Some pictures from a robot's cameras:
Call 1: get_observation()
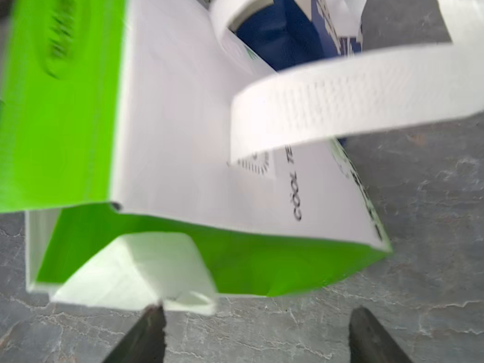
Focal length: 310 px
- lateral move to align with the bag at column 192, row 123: Left 2.3 centimeters
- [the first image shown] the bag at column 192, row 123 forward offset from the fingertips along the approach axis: 4.0 centimeters
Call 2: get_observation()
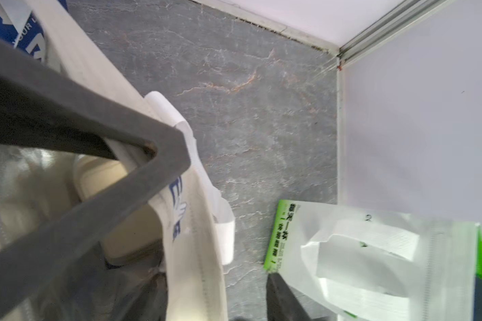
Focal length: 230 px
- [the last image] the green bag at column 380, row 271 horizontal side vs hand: Right
